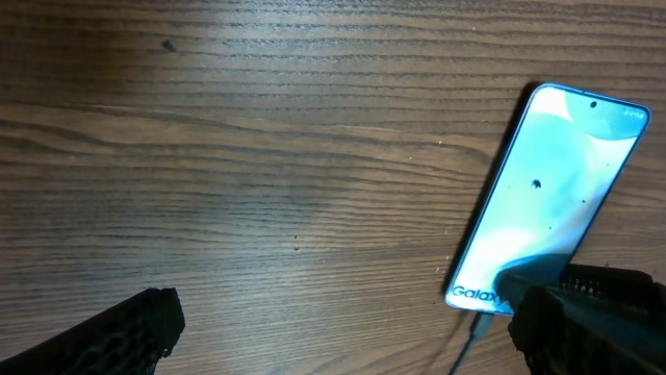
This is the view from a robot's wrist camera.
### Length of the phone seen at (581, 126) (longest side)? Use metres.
0.158 metres

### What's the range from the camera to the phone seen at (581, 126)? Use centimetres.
19.6 centimetres

